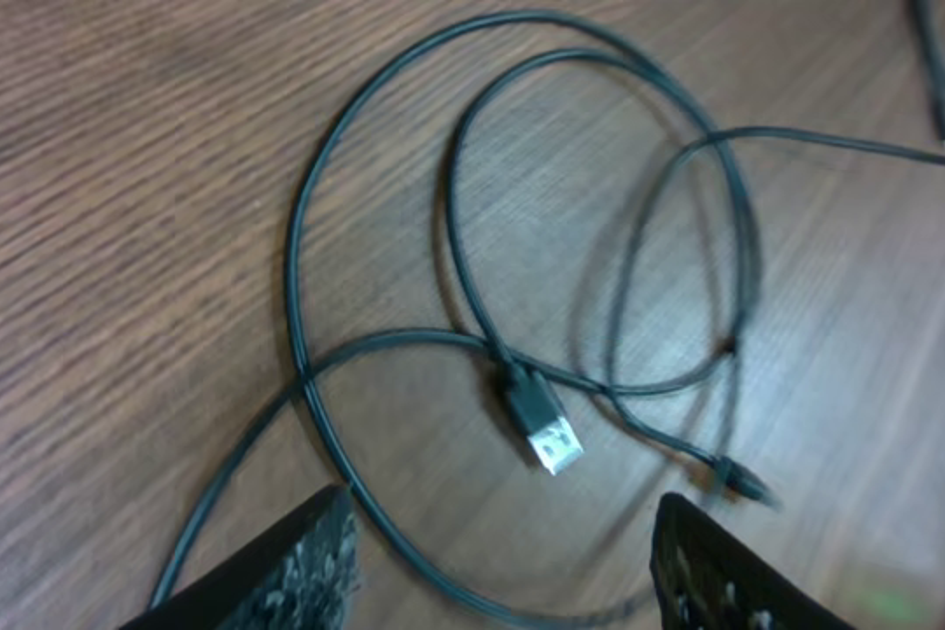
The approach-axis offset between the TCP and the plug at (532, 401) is 6.7 cm.
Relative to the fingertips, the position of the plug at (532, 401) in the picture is higher.
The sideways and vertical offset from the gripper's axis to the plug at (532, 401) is 0.7 cm right and 2.3 cm down.
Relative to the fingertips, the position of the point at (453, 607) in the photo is lower.
